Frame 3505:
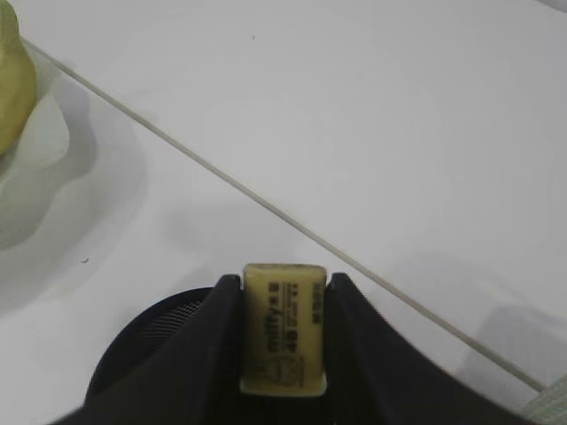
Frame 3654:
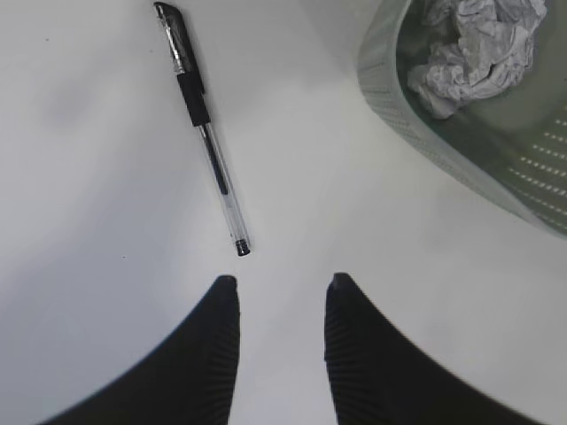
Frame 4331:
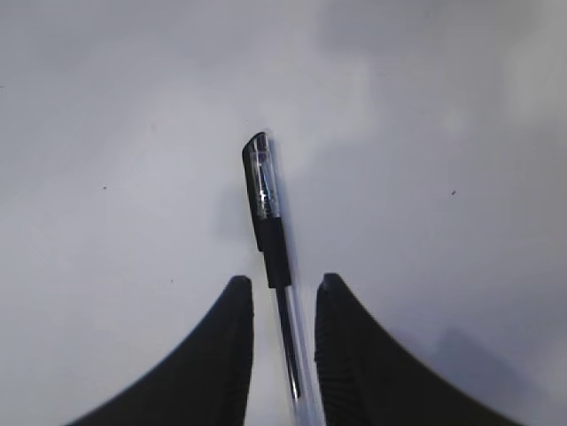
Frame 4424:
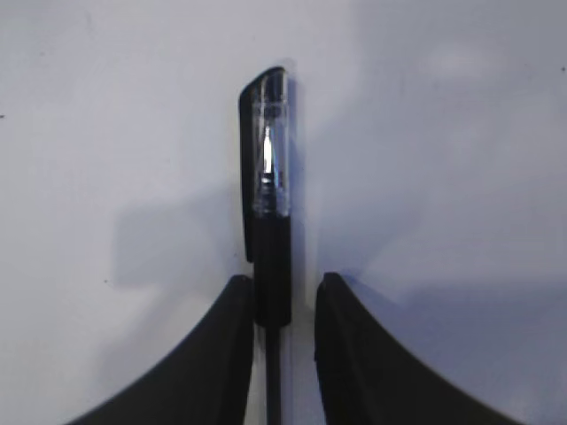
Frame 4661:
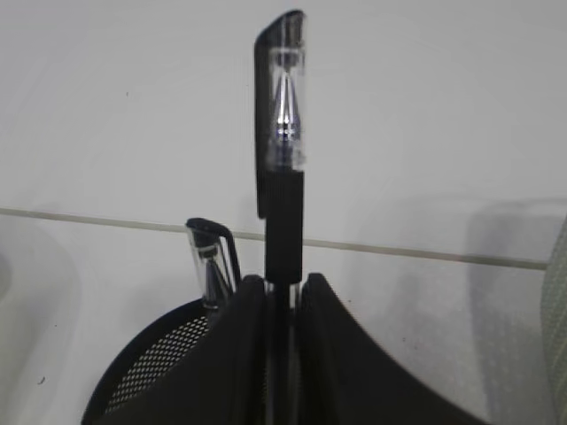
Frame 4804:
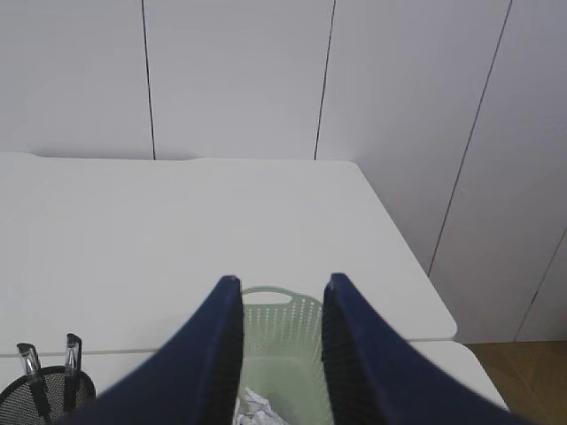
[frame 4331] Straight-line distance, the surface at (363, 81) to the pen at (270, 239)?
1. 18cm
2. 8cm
2
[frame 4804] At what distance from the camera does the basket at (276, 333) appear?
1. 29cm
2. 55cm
2
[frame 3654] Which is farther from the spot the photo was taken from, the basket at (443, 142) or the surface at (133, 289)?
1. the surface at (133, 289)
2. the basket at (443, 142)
1
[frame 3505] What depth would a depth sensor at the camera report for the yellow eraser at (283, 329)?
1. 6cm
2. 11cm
2
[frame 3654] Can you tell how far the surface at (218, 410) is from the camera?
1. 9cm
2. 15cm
1
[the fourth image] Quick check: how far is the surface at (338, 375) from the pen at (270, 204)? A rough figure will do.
5cm
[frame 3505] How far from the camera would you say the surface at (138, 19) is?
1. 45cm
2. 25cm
1
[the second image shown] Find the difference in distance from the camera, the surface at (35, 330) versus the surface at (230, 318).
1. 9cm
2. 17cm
2
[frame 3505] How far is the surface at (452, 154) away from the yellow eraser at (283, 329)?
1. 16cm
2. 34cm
2
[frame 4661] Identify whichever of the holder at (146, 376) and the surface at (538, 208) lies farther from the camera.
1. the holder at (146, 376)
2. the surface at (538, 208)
2
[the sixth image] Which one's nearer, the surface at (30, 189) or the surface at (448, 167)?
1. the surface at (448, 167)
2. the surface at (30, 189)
2
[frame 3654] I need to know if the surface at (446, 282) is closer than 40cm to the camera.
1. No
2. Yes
2
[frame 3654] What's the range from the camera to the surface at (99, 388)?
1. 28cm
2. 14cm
1
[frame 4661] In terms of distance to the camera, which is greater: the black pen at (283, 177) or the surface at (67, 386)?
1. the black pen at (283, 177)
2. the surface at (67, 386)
2
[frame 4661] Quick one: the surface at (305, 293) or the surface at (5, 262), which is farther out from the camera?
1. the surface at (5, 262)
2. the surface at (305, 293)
1
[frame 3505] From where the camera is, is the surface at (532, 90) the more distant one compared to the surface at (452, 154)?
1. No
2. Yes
2
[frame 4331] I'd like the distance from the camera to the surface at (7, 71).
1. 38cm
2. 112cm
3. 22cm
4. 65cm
3
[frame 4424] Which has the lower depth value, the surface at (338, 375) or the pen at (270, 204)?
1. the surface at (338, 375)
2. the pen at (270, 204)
1
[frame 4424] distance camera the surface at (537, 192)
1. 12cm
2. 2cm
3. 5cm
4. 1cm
1
